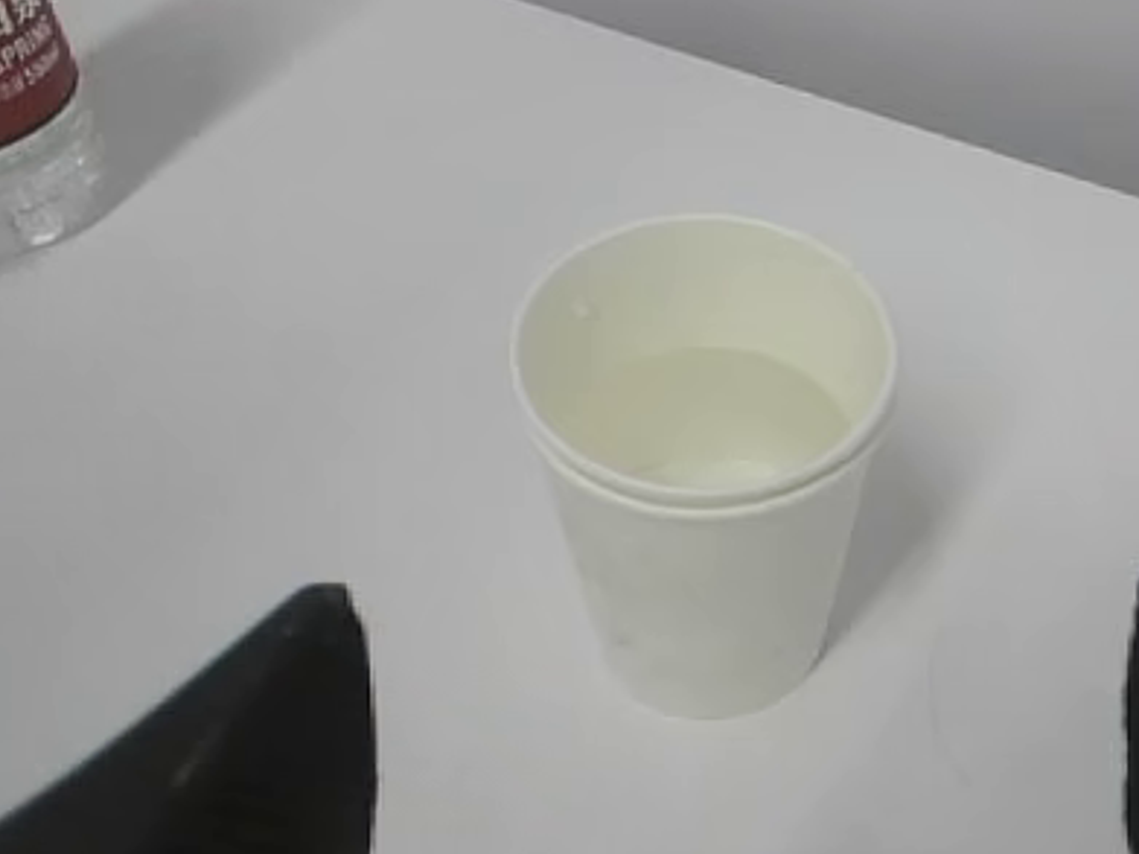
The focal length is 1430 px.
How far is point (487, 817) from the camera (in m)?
0.295
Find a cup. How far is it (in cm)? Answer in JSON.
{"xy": [703, 357], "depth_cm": 31.8}
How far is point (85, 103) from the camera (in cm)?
43.9
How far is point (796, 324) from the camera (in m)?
0.306
